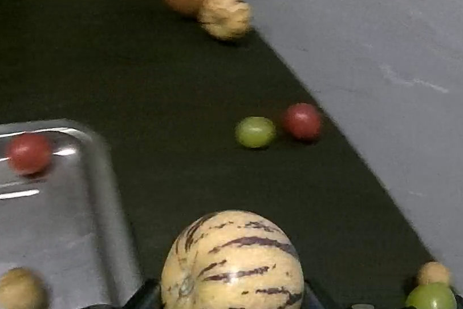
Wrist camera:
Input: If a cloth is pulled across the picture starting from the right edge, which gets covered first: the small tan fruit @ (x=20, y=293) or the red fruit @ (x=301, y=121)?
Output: the red fruit
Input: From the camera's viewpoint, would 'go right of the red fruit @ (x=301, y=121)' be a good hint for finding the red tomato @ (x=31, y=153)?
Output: no
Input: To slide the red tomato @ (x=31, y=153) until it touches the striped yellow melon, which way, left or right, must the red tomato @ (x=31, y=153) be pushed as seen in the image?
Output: right
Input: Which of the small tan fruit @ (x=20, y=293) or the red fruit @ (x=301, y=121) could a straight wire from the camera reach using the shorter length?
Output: the small tan fruit
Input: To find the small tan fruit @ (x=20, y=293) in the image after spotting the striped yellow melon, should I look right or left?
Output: left
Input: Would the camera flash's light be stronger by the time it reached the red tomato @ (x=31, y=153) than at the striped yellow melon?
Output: no
